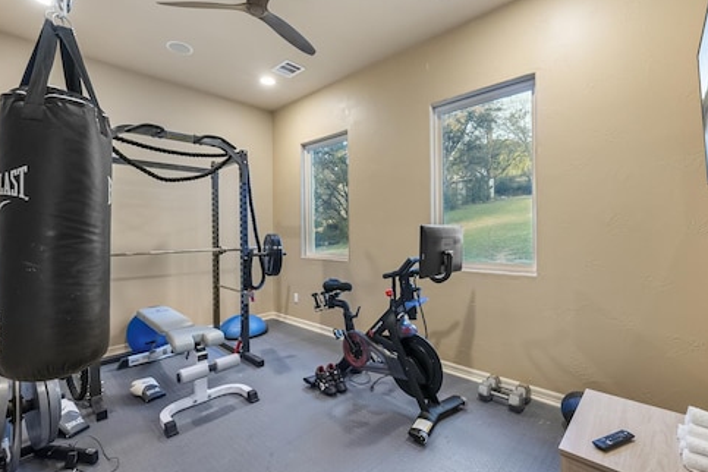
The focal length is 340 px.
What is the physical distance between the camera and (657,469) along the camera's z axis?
100 cm

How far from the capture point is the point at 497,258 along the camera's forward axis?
2829 mm

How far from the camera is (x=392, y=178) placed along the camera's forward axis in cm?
345

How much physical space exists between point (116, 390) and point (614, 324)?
12.2 ft

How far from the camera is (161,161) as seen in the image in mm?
3953

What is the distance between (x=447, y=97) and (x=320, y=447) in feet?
9.40

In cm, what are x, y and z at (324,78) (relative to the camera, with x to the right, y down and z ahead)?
(-33, -184, 396)

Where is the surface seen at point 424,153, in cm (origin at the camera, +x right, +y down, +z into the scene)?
(67, -78, 319)

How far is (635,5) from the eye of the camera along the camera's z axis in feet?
6.84

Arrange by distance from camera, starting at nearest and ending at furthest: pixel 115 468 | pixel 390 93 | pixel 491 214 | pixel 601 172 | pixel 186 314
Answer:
pixel 115 468 < pixel 601 172 < pixel 491 214 < pixel 390 93 < pixel 186 314

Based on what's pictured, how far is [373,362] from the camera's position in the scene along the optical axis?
8.49 ft

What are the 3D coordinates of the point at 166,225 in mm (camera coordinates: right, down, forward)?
(-2164, -130, 3984)

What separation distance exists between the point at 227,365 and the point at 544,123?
3.01 m

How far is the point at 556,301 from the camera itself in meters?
2.43

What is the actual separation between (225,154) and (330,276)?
5.97ft

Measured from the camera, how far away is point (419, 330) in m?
3.23

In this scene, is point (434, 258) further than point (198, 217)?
No

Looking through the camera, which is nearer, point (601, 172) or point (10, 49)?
point (601, 172)

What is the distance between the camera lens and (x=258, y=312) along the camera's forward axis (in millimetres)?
4857

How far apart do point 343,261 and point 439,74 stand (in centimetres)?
220

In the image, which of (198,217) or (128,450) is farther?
(198,217)

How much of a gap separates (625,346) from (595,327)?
18cm

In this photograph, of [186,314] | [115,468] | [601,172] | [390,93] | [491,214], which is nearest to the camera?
[115,468]
